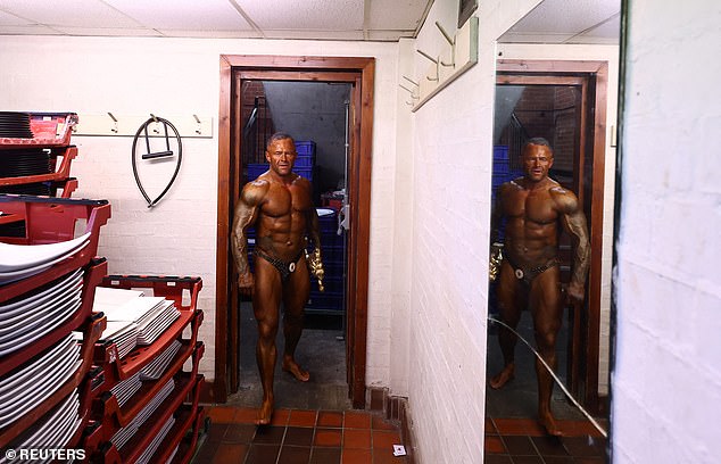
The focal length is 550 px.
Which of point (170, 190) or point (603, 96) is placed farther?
point (170, 190)

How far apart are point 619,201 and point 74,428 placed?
162 cm

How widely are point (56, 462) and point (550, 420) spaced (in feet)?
4.47

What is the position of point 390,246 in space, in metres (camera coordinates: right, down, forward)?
(0.20, 0.09, 3.69)

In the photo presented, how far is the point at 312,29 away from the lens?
10.8 ft

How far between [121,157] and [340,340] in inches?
96.2

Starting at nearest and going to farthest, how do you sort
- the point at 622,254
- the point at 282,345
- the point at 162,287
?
1. the point at 622,254
2. the point at 162,287
3. the point at 282,345

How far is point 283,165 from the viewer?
3.73 m

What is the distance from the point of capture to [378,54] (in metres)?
3.57

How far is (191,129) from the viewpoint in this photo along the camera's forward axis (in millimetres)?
3605

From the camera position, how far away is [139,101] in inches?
143

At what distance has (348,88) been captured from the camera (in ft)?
19.0

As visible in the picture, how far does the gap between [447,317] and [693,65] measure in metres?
1.57

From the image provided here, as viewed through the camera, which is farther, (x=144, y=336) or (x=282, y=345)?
(x=282, y=345)

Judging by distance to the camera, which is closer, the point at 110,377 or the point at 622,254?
the point at 622,254

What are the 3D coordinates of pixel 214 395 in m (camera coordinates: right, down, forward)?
(-0.99, 1.10, 3.73)

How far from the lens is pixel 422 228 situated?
2.95 metres

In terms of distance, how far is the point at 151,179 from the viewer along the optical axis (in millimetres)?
3672

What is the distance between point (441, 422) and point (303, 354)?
104 inches

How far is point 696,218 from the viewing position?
60 cm

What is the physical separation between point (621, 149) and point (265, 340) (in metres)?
3.14

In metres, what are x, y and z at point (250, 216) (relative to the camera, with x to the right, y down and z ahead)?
(-0.72, -0.10, 3.64)

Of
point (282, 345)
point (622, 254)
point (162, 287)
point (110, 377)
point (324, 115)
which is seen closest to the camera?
point (622, 254)
